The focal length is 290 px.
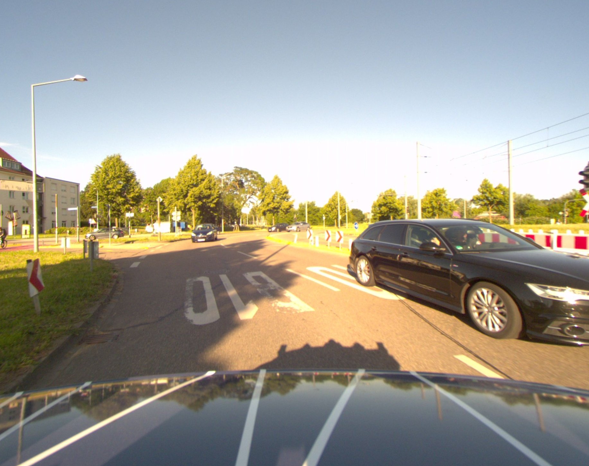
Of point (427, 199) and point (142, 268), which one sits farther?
point (427, 199)

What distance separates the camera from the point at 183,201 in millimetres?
42541

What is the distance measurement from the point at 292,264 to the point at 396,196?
208ft

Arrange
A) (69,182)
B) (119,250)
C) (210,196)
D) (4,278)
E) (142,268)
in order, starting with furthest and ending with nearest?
(69,182), (210,196), (119,250), (142,268), (4,278)

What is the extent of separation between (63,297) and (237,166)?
2299 inches

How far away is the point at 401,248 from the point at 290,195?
5580 centimetres

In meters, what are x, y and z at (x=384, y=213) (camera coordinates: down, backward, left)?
(-5.27, -79.92, -23.11)

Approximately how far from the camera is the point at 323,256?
1244 cm

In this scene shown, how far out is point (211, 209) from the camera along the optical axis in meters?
47.1

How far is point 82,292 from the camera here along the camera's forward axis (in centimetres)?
607

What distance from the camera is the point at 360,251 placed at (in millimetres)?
6639

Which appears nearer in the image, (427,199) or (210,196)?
(210,196)

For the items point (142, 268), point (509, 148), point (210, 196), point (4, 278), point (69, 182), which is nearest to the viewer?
point (4, 278)

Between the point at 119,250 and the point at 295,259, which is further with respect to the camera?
the point at 119,250

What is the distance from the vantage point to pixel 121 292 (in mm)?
6741

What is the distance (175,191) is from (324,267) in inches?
1549

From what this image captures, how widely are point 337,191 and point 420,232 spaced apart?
73.9 m

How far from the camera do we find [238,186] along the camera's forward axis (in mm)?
65847

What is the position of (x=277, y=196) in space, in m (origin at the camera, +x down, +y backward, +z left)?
(-7.92, -62.51, 3.91)

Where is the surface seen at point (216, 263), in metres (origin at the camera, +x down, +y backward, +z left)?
(1.20, -11.32, 3.15)

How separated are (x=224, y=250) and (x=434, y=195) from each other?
6528 cm

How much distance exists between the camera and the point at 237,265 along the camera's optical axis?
35.3ft

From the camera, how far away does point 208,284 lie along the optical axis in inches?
300
